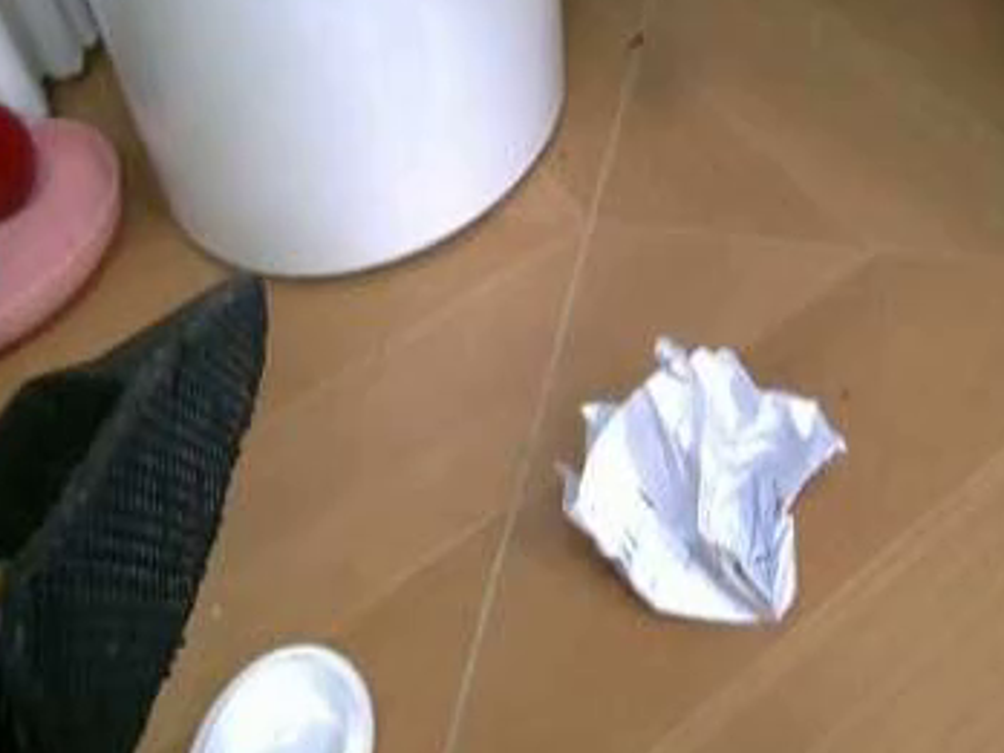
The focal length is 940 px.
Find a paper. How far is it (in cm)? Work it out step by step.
Location: (693, 486)
Endpoints: (584, 445), (794, 515)
Span in the image = √((794 − 584)² + (515 − 445)²) = 221 px
Real span ≈ 11.5 cm
Depth = focal length × real span / span in the image = 940 × 11.5 / 221 = 48.9 cm
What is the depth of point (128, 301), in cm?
71.9
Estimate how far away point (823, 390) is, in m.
0.589
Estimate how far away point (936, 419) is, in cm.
56.7
